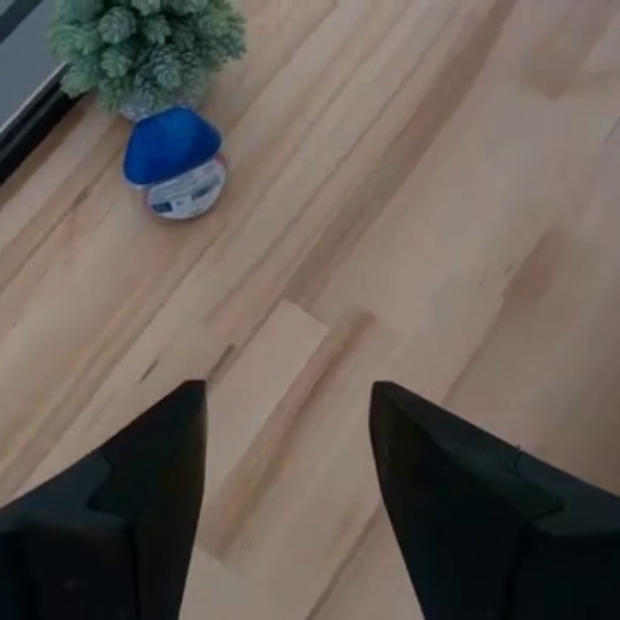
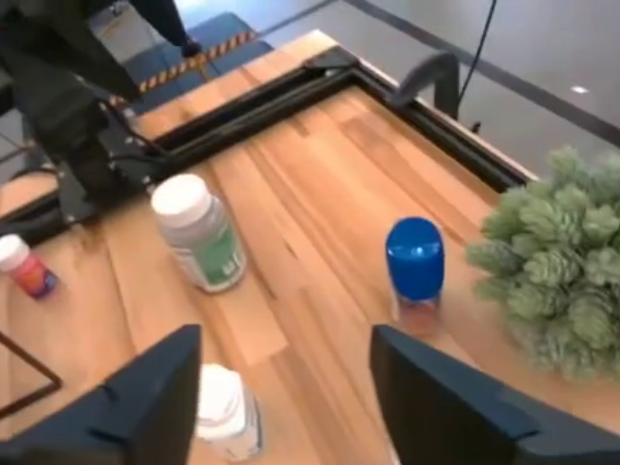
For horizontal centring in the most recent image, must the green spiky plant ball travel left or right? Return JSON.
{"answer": "left"}

